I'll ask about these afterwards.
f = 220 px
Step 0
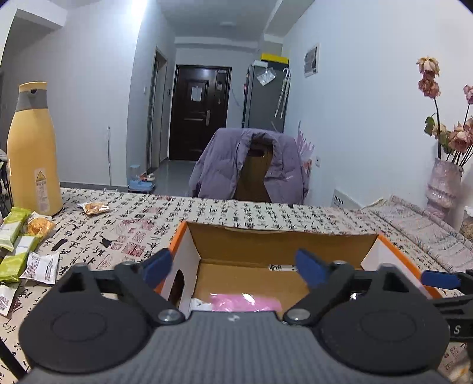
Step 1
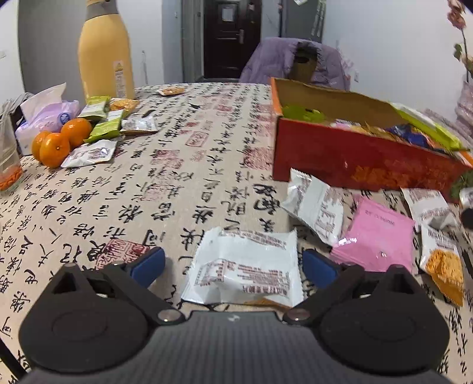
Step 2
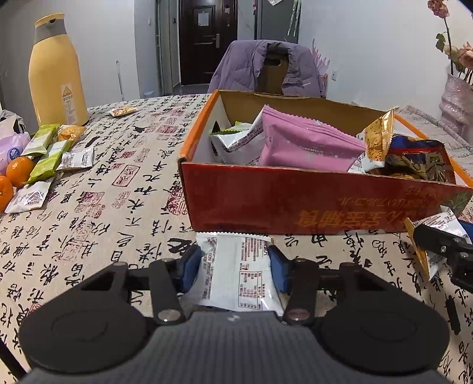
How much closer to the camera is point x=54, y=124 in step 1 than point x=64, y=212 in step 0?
12.1 centimeters
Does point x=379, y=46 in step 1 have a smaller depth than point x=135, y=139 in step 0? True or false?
True
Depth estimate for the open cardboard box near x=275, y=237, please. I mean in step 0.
31.9 centimeters
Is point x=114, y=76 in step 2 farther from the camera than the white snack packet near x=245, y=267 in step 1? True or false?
True
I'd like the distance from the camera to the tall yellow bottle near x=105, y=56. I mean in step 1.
36.4 centimeters
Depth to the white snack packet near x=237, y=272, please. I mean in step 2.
13.3 centimeters
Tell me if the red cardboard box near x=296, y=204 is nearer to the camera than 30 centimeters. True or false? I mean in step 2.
True
